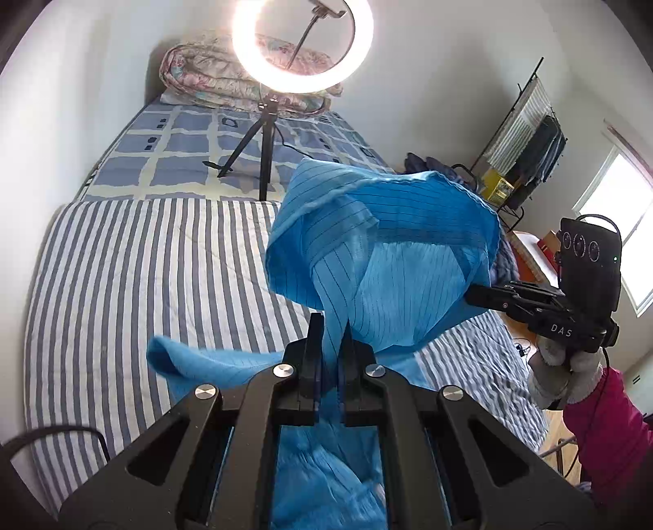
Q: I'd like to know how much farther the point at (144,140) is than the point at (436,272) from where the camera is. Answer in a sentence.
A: It's 33 cm deeper.
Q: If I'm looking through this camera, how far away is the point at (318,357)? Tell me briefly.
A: About 8 cm from the camera.
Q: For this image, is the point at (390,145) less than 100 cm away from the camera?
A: No.
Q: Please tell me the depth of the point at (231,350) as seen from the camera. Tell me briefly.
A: Close to 26 cm.
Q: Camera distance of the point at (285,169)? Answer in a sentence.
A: That's 63 cm.
